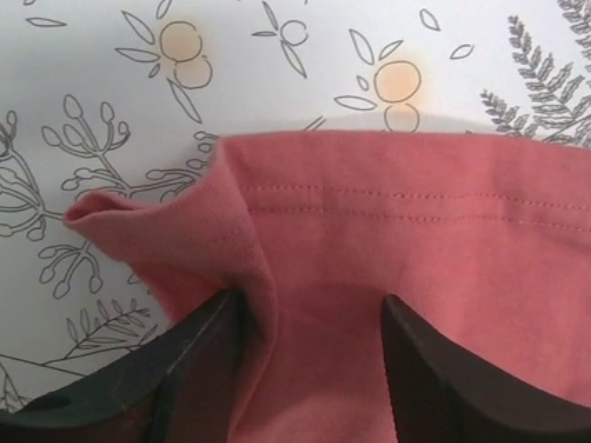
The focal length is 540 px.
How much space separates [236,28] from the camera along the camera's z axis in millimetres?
141

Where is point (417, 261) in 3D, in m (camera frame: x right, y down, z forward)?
(0.034, 0.011, 0.151)

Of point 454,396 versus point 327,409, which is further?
point 327,409

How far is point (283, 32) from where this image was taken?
0.142 meters

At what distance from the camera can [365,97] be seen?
0.481ft

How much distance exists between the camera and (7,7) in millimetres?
137

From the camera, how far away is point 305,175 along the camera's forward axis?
0.146 meters

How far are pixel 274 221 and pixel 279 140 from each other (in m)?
0.022

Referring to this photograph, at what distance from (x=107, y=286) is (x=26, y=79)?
0.057 meters

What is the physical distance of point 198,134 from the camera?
14.5cm

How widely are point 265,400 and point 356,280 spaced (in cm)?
4.5

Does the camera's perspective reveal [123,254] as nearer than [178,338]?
No

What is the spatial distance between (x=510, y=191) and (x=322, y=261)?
5.7cm

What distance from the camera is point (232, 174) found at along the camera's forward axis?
5.72 inches

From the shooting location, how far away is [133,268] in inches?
5.86

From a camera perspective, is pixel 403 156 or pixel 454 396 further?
pixel 403 156

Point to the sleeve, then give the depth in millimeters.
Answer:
(463, 249), 153 millimeters

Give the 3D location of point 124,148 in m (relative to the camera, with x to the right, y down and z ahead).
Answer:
(-0.045, -0.019, 0.144)
